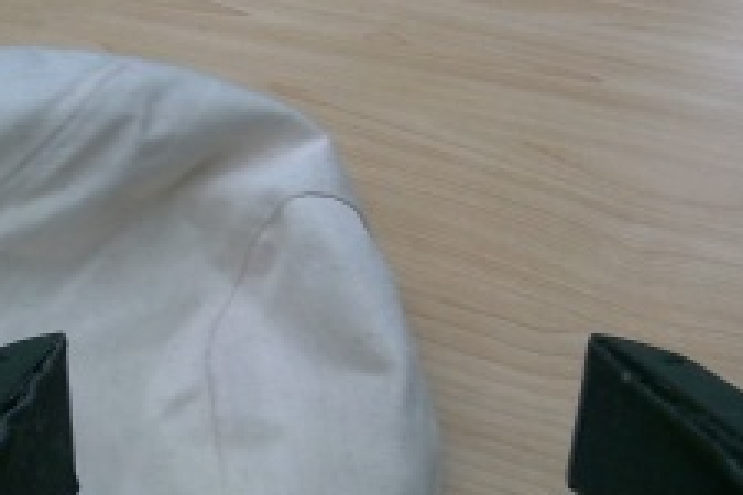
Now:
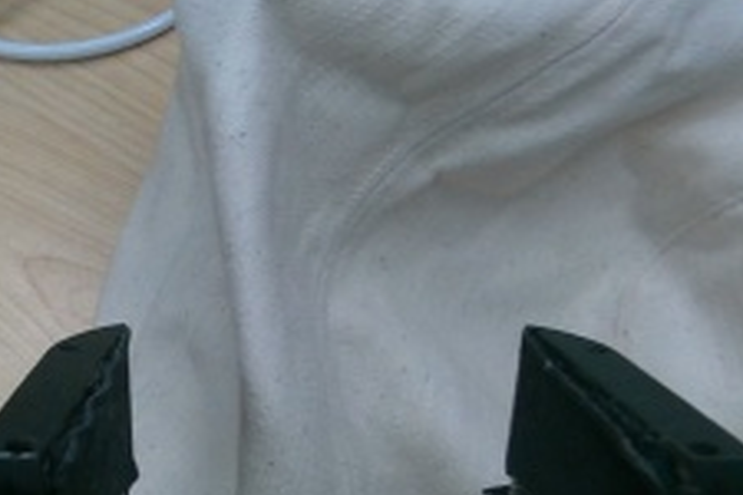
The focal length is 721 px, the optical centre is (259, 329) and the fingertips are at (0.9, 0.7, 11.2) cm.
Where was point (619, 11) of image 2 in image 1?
[82, 101]
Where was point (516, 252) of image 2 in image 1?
[101, 302]
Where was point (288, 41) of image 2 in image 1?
out of view
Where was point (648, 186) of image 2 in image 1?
[208, 232]
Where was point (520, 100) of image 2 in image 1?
[30, 178]
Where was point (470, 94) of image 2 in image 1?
out of view
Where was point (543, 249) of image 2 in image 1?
[129, 296]
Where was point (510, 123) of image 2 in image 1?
[32, 197]
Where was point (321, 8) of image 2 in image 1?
out of view
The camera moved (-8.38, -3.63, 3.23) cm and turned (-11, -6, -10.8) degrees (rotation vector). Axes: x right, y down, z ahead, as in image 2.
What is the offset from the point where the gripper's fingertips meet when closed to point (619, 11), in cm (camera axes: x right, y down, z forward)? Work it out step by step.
In image 1: (82, 101)
Lens distortion: small
With the camera's turn undone = (82, 101) rotated by (11, 6, 10.8) degrees = (210, -82)
Disparity in x = 210 - 619 = -409 px
Pixels from centre = 210 - 259 = -49 px
Depth = (focal length × move right - pixels from centre × move ahead) / disparity = (721 × (-8.38) - (-49) × 3.23) / (-409) = (-6041.98 - (-158.27)) / (-409) = -5883.71 / (-409) = 14.4 cm
Right of the camera = (x - centre x) × depth / focal length = (619 - 259) × 14.4 / 721 = 7.2 cm
Down from the camera = (y - centre y) × depth / focal length = (11 - 329) × 14.4 / 721 = -6.4 cm
From the fingertips = (right, down, depth) - fingertips = (7.2, -6.4, 14.4) - (0.9, 0.7, 11.2) = (6.3, -7.1, 3.2) cm
Between the fingers? no
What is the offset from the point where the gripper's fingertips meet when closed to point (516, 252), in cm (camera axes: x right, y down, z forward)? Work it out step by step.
In image 1: (101, 302)
Lens distortion: small
With the camera's turn undone = (101, 302) rotated by (11, 6, 10.8) degrees = (196, 140)
Disparity in x = 196 - 516 = -320 px
Pixels from centre = 196 - 259 = -63 px
Depth = (focal length × move right - pixels from centre × move ahead) / disparity = (721 × (-8.38) - (-63) × 3.23) / (-320) = (-6041.98 - (-203.49)) / (-320) = -5838.49 / (-320) = 18.2 cm
Right of the camera = (x - centre x) × depth / focal length = (516 - 259) × 18.2 / 721 = 6.5 cm
Down from the camera = (y - centre y) × depth / focal length = (252 - 329) × 18.2 / 721 = -1.9 cm
From the fingertips = (right, down, depth) - fingertips = (6.5, -1.9, 18.2) - (0.9, 0.7, 11.2) = (5.6, -2.6, 7.0) cm
Between the fingers? no
